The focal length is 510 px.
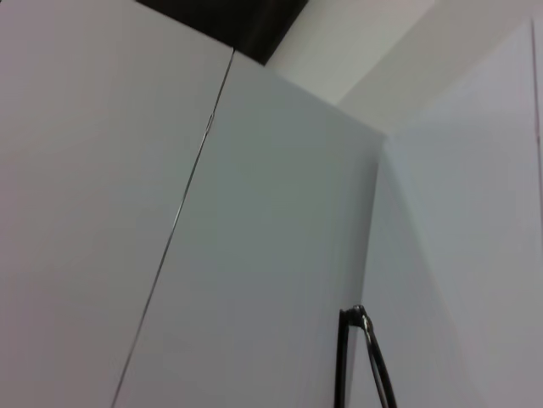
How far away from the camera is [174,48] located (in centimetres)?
79.8

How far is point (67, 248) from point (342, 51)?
910 millimetres

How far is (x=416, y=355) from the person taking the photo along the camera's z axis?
0.735 m

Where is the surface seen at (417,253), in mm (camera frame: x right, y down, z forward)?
(215, 74, 789)

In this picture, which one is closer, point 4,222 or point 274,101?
point 4,222

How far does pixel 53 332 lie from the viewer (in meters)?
0.646

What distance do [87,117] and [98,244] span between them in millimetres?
174

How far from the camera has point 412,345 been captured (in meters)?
0.746

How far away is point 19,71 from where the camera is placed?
672mm

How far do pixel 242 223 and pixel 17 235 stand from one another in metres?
0.308

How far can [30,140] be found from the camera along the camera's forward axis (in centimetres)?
66.7

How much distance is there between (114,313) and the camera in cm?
68.8

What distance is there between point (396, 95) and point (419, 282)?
0.403 m

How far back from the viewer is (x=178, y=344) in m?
0.719

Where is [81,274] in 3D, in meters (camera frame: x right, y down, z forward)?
(-0.257, 0.090, 0.677)

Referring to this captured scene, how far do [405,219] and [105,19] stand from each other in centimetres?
55.2

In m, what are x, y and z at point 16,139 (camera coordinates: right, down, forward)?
(-0.331, -0.083, 0.659)

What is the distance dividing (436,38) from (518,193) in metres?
0.411

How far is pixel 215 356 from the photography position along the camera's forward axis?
0.739 metres
